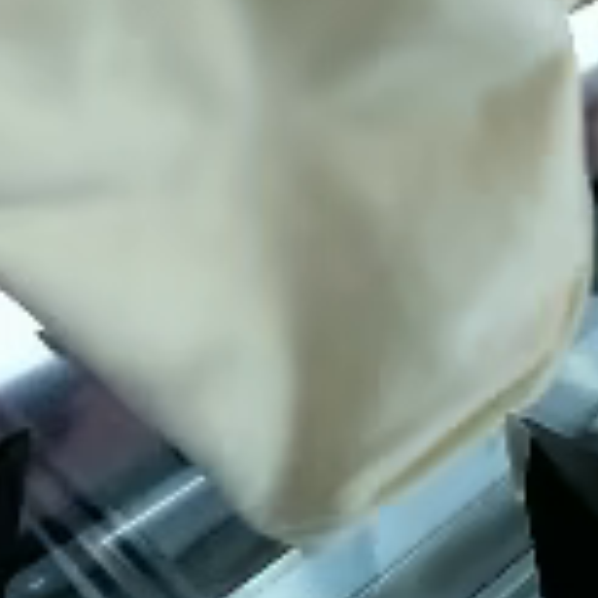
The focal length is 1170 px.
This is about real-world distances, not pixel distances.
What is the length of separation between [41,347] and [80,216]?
0.03 m

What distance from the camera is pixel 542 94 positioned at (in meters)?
0.27

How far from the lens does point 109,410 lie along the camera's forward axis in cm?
23.2

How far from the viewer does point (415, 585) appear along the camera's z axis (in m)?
0.35

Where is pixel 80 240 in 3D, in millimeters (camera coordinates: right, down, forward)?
(-39, -10, 207)

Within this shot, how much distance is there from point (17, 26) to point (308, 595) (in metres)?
0.18

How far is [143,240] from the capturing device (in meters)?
0.21

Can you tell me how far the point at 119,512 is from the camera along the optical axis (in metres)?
0.25

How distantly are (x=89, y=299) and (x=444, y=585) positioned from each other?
7.54 inches

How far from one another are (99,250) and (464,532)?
0.18 metres

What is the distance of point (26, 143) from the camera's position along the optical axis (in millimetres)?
189

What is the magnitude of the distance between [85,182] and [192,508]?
3.57 inches

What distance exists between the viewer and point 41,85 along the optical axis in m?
0.19

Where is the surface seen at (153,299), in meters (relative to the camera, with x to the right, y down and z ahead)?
(-0.028, 0.000, 0.221)

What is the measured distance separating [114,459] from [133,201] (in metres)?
0.06

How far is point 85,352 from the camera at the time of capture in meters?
0.23

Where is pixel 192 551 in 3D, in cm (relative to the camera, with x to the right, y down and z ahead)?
(-2.4, 5.8, 26.6)

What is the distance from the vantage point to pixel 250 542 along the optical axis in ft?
0.91
